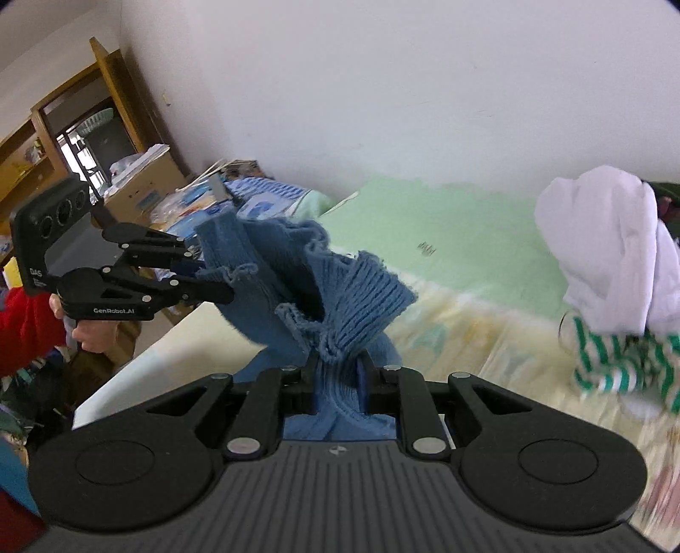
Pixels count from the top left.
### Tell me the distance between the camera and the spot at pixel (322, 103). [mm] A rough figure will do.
approximately 656 mm

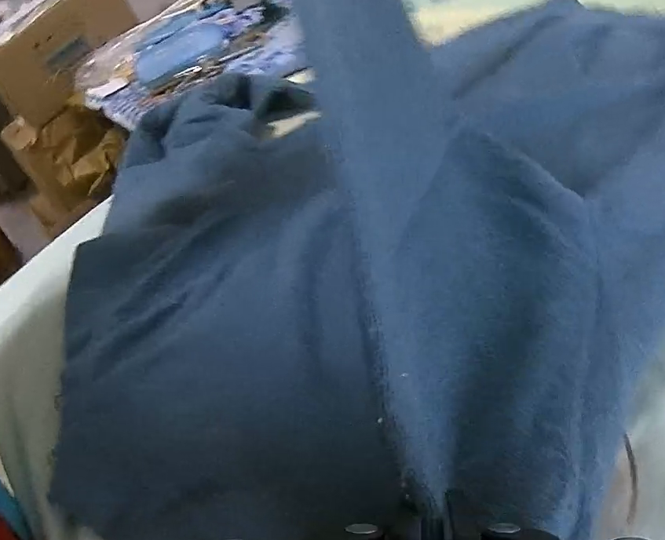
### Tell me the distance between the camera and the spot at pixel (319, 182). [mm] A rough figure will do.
approximately 332 mm

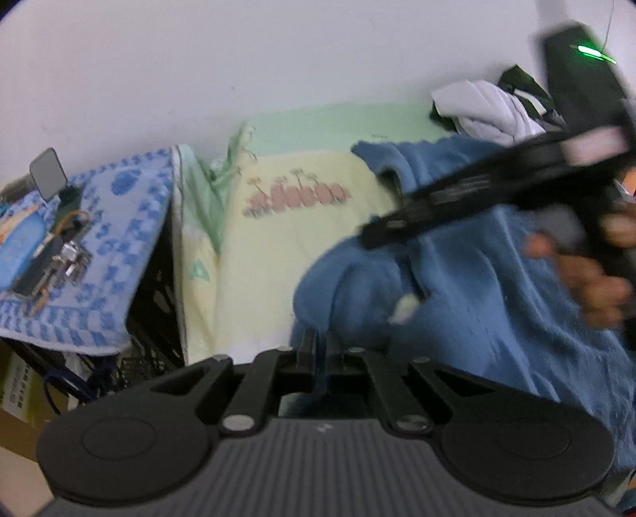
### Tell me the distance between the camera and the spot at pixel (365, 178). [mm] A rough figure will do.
approximately 398 mm

